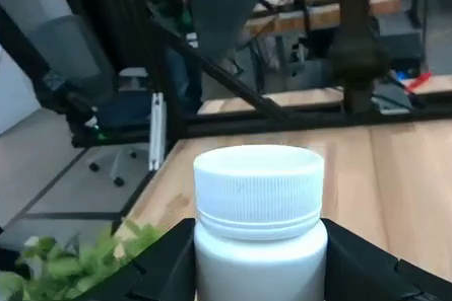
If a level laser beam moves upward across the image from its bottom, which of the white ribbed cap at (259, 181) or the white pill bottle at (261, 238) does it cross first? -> The white pill bottle
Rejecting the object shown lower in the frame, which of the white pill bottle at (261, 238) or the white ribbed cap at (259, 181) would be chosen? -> The white ribbed cap
